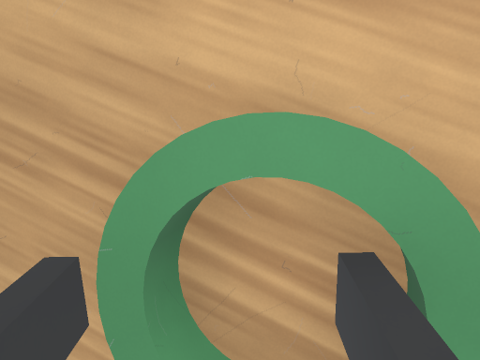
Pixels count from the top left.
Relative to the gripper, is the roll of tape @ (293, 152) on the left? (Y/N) N
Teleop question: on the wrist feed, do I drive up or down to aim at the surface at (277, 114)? up
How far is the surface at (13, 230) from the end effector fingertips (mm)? 105
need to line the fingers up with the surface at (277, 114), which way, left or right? right
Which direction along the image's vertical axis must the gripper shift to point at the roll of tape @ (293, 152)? up
